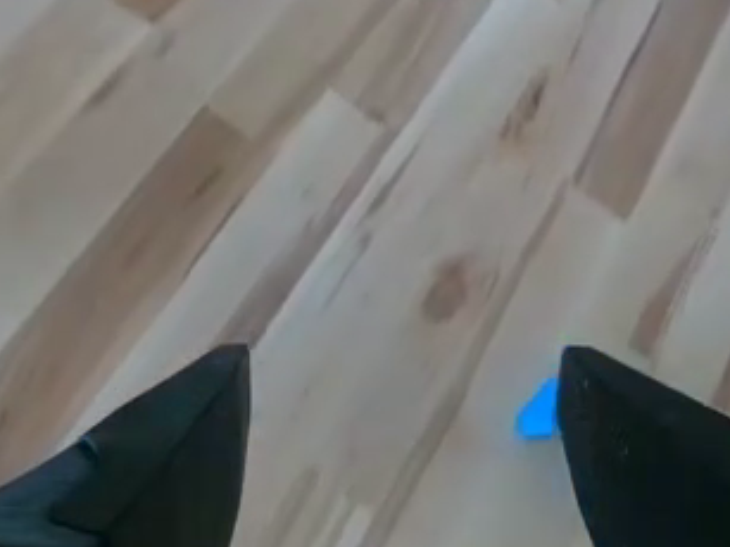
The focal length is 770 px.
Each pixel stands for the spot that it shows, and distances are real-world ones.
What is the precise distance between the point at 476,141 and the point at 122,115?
0.597 ft

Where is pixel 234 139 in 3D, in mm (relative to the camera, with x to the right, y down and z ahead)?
(-63, -65, 371)

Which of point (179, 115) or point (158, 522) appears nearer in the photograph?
point (158, 522)

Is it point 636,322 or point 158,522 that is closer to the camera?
point 158,522

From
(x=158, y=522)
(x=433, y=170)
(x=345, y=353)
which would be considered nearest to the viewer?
(x=158, y=522)

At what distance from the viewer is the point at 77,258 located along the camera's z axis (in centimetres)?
33.5

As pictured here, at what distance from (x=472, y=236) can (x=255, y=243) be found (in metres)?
0.112

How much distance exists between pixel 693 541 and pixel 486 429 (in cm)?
29.9

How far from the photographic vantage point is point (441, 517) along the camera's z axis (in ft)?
1.159

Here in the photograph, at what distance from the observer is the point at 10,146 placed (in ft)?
1.110

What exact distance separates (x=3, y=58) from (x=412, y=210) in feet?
0.678

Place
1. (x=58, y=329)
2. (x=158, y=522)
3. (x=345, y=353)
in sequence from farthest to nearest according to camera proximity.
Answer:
(x=345, y=353)
(x=58, y=329)
(x=158, y=522)

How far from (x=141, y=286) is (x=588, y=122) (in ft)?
0.861

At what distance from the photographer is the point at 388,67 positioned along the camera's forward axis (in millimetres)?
407

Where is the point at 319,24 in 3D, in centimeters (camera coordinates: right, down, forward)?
(-2.4, -13.1, 40.2)

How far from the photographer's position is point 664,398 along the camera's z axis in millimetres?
90

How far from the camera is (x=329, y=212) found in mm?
376

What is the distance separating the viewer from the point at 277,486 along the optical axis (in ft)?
1.100

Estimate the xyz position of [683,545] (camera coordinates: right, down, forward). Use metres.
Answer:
(0.032, 0.027, 0.078)

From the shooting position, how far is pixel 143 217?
0.348 m

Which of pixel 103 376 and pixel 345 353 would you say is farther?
pixel 345 353

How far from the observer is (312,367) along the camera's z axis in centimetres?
35.3

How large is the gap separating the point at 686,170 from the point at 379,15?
0.198 m
